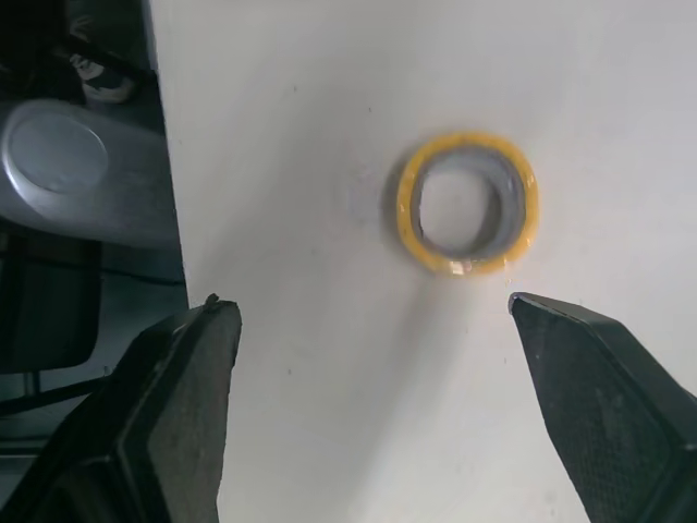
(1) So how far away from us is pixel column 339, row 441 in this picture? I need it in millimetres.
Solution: Roughly 147 millimetres.
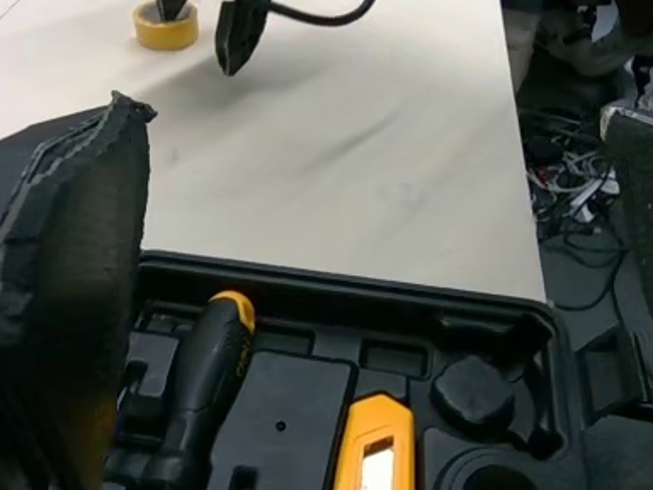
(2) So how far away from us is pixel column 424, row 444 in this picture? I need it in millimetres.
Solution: Roughly 229 millimetres.
